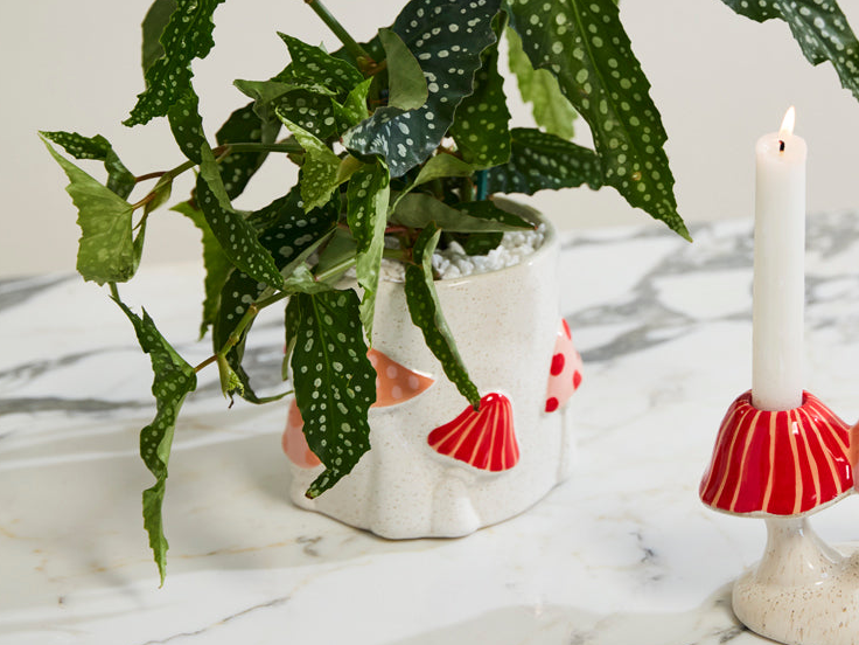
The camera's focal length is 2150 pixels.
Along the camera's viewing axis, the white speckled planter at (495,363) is 39.5 inches out.
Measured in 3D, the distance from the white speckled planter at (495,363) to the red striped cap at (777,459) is 6.6 inches.
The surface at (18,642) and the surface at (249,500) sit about 5.9 inches from each other.
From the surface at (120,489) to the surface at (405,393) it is 7.0 inches.
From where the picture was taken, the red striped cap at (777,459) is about 35.2 inches away.
